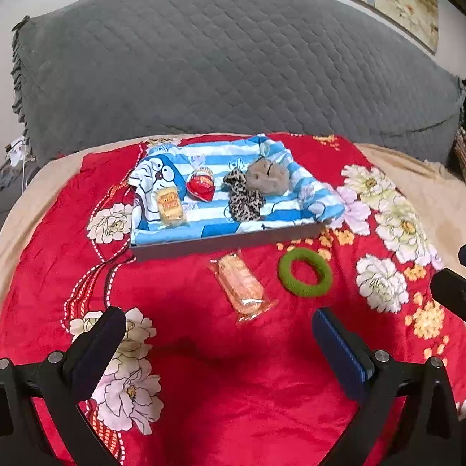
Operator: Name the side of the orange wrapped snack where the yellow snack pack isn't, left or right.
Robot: Right.
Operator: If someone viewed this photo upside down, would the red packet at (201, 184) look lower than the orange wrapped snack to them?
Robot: Yes.
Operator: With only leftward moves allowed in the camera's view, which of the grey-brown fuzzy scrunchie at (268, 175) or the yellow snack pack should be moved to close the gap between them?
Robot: The grey-brown fuzzy scrunchie.
